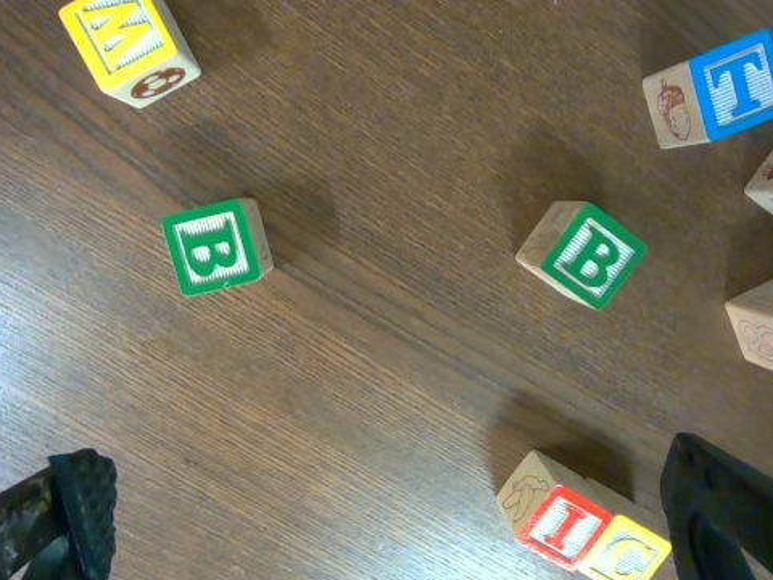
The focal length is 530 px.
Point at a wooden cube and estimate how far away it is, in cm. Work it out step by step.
Pixel: (714, 95)
Opposite edges: (702, 55), (733, 135)
Size in pixels = √((733 − 702)² + (135 − 55)²) = 86 px
Real size ≈ 3.0 cm
Depth = focal length × real size ÷ size in pixels = 530 × 3.0 ÷ 86 = 18.5 cm
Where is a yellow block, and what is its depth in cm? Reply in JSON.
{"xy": [627, 555], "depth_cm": 21.3}
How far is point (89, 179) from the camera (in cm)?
21.1
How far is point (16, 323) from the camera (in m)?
0.22
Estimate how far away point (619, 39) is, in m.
0.21
